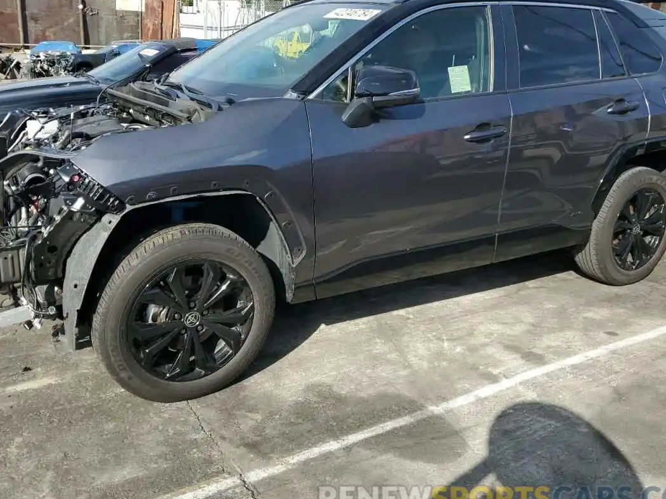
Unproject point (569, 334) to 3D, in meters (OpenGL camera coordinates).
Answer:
(1.48, -0.53, -4.06)

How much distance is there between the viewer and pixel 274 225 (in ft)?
10.5

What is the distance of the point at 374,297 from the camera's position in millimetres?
4549

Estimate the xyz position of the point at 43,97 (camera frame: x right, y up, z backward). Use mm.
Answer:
(-2907, 1524, -6438)

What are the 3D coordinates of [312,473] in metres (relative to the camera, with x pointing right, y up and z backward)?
(-0.09, -0.95, -2.77)

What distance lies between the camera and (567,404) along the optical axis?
3.29 metres

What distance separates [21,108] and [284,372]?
4465 mm

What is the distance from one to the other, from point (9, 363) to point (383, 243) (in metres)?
2.15

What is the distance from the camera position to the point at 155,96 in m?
3.50

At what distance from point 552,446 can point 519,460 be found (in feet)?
0.69

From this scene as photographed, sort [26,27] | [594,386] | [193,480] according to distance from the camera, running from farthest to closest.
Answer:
[26,27] > [594,386] > [193,480]

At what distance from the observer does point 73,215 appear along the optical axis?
290 centimetres

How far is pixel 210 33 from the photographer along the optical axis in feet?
89.8

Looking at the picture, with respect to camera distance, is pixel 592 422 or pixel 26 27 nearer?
pixel 592 422

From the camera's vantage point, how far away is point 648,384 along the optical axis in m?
3.50

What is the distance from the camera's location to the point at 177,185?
2.89 meters

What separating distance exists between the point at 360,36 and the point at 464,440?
207 cm

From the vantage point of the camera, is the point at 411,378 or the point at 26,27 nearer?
the point at 411,378

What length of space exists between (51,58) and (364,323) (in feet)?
67.2

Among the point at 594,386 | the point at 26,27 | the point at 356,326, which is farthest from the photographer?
the point at 26,27

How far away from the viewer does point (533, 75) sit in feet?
12.7

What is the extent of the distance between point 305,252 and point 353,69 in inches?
38.4

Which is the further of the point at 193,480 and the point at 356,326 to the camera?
the point at 356,326
